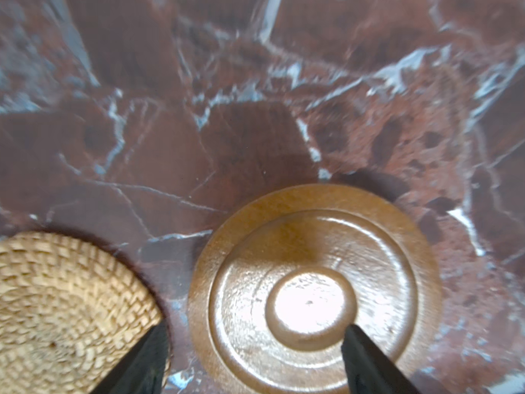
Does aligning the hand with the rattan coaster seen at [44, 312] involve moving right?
No

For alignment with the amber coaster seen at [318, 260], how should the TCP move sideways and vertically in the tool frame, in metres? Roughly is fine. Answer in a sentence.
To face the amber coaster seen at [318, 260] head-on, the hand should translate 0.03 meters to the right and 0.02 meters up.

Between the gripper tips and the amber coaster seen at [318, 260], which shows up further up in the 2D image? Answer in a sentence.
The amber coaster seen at [318, 260] is further up in the 2D image.

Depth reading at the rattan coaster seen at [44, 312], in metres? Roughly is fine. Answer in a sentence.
From the viewpoint of this photo, the rattan coaster seen at [44, 312] is 0.12 meters away.

